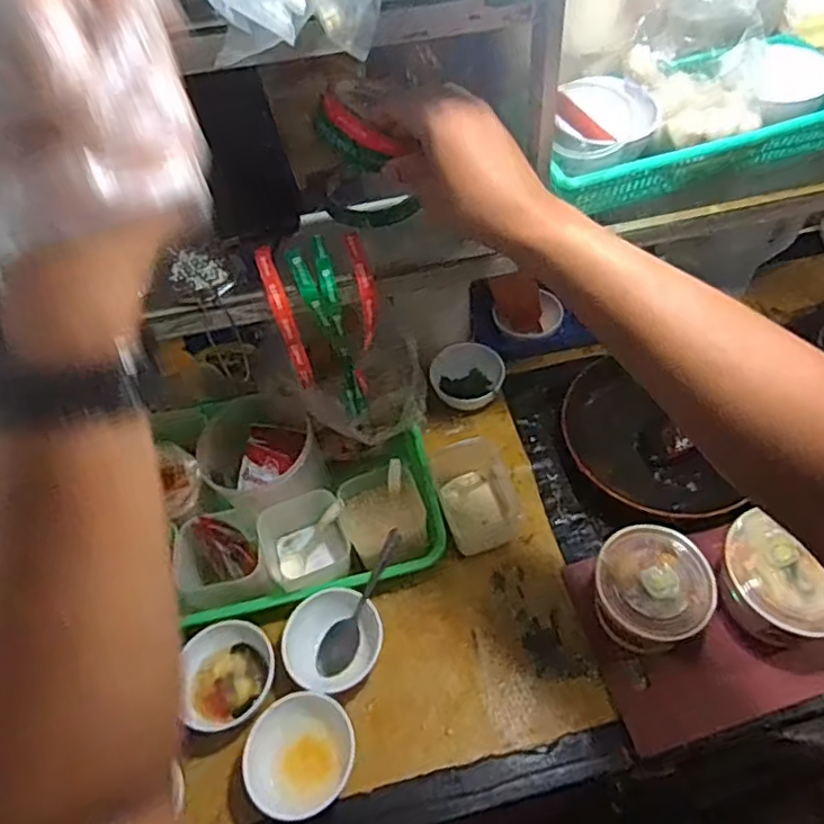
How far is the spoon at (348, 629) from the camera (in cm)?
64.4
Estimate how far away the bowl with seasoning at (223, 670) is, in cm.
62.7
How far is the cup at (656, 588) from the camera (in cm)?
64.7
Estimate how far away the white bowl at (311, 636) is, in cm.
64.1
